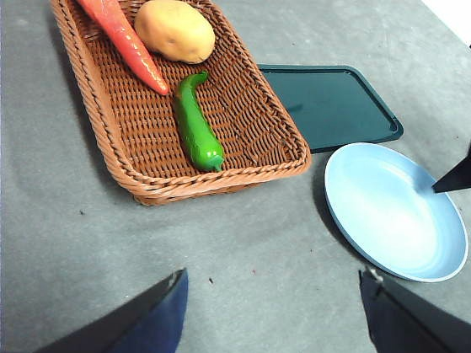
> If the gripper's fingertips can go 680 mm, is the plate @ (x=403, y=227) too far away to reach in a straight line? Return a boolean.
False
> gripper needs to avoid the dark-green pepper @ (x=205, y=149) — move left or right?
right
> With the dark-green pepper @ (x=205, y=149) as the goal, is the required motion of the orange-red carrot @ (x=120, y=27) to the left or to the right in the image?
right
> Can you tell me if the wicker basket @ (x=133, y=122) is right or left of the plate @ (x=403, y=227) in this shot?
left
